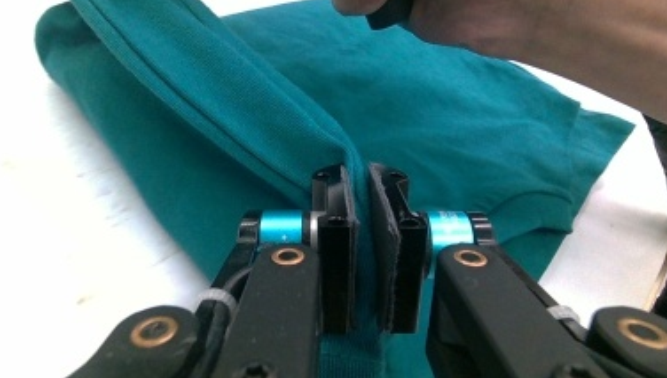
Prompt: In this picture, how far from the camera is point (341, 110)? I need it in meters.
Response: Depth: 0.229 meters.

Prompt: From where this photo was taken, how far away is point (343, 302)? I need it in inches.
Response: Its depth is about 3.4 inches.

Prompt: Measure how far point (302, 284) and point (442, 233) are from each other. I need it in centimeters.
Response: Somewhere around 3.8 centimeters.

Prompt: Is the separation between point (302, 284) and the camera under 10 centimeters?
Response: Yes.

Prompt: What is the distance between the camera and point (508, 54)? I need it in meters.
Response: 0.174 meters, roughly.

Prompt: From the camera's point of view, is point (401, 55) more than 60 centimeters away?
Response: No.

